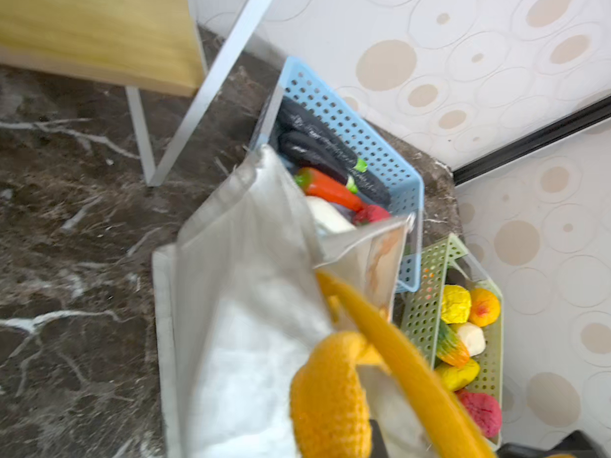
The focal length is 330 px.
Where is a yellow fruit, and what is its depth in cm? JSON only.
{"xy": [486, 305], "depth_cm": 62.6}
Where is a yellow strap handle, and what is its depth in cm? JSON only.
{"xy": [328, 398], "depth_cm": 7.7}
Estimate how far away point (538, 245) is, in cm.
78.6
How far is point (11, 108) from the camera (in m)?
0.291
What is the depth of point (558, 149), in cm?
77.8
